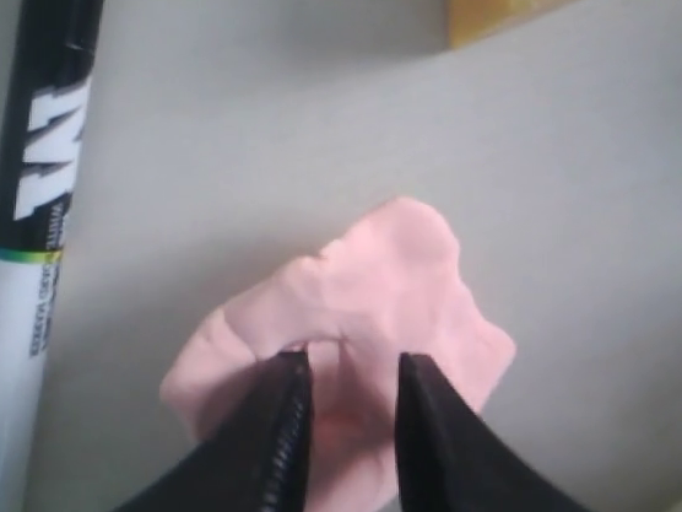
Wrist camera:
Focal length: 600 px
Farther one, the spot at pixel (x=650, y=443) or the black-and-white marker @ (x=31, y=241)?
A) the black-and-white marker @ (x=31, y=241)
B) the spot at pixel (x=650, y=443)
Answer: B
From the camera, how far is the spot at pixel (x=461, y=82)?
A) 8 cm
B) 14 cm
Answer: B
From the camera, how far is the spot at pixel (x=552, y=265)?
A) 15 cm
B) 9 cm
Answer: A
Depth reading at the spot at pixel (x=125, y=246)?
A) 14 cm
B) 7 cm
Answer: A
i need the depth for the spot at pixel (x=667, y=243)
A) 15 cm
B) 9 cm
C) 25 cm
Answer: A
The spot at pixel (x=654, y=89) — depth?
A) 46 cm
B) 82 cm
C) 26 cm
D) 15 cm
Answer: D
Tell me how far into the scene the spot at pixel (x=42, y=478) sits, measured from the camera.
A) 15 cm
B) 24 cm
C) 6 cm
D) 9 cm
Answer: A
